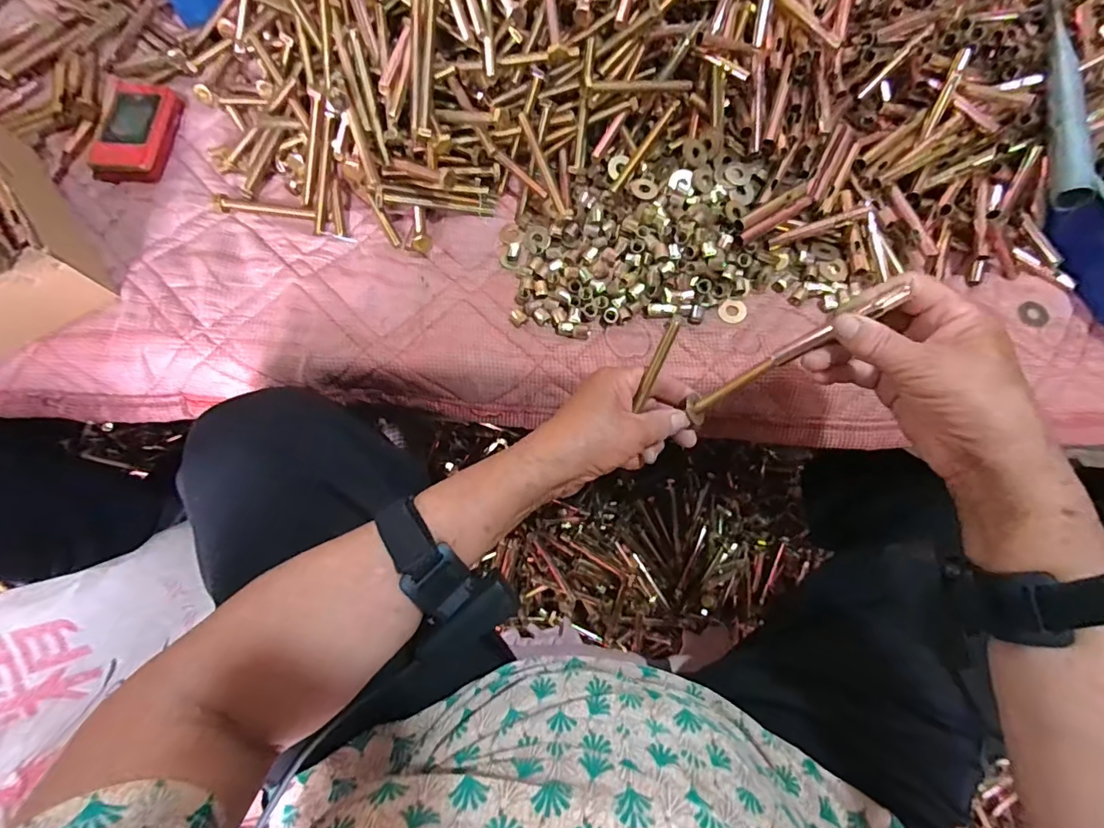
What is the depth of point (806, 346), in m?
0.328
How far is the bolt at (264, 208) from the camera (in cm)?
46.3
